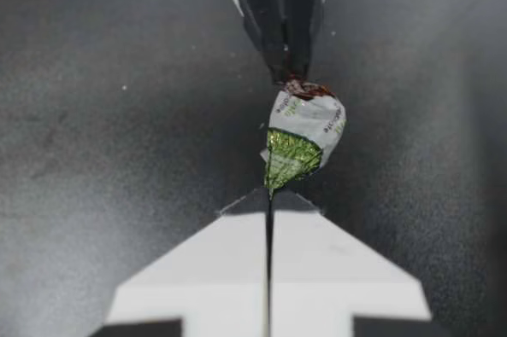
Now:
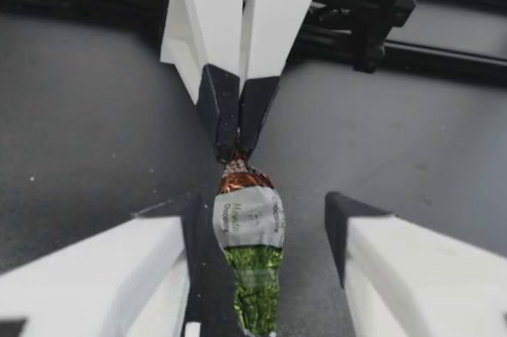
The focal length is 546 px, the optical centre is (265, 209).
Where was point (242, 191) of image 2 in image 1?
moved
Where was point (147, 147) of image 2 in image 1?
[224, 30]
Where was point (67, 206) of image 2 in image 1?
[162, 108]
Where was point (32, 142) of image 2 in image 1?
[115, 50]
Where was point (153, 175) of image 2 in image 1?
[236, 59]
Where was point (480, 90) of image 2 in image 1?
out of view
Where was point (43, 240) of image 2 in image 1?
[148, 146]
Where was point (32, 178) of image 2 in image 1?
[124, 87]
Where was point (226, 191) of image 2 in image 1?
moved
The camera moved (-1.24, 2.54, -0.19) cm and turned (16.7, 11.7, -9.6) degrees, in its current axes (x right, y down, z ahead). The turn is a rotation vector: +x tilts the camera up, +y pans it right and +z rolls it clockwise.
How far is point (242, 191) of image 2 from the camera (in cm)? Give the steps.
In image 1: it moved, so can't triangulate
Depth by eye ≈ 14.6 cm
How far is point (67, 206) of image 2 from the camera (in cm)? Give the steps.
In image 1: (162, 108)
Lens distortion: small
Corrected for the turn = (162, 108) rotated by (-16.7, -11.7, 9.6) degrees = (49, 241)
Shift in y = 241 − 206 = 35 px
Pixels from centre = 241 − 209 = 32 px
Depth = (focal length × move down − pixels from centre × move ahead) ÷ shift = (546 × 2.54 − 32 × (-0.19)) ÷ 35 = (1386.84 − (-6.08)) ÷ 35 = 1392.92 ÷ 35 = 39.8 cm
